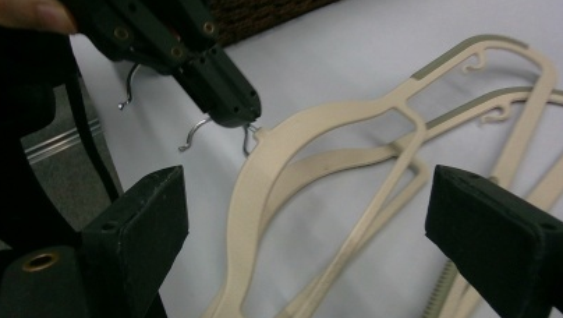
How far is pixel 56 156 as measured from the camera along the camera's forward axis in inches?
46.26

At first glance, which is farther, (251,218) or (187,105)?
(187,105)

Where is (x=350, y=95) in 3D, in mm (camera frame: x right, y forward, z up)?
(57, 249, 52)

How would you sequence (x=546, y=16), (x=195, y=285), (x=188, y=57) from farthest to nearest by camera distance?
(x=546, y=16)
(x=195, y=285)
(x=188, y=57)

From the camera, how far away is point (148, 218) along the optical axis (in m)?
0.073

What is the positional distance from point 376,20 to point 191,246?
280 mm

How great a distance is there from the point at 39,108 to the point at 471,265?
339mm

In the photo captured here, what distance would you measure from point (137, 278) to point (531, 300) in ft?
0.285

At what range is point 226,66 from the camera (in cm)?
14.8

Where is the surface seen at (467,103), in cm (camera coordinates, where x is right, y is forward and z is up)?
(14.1, 22.9, 4.2)

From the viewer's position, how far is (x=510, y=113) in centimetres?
22.4

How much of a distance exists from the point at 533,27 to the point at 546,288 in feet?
1.051

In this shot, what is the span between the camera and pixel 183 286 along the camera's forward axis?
0.546ft

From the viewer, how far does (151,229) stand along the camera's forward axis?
2.92 inches

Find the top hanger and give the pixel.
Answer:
(312, 126)

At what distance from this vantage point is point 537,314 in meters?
0.067

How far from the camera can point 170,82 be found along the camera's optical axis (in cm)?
27.7

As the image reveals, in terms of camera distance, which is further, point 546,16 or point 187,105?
point 546,16
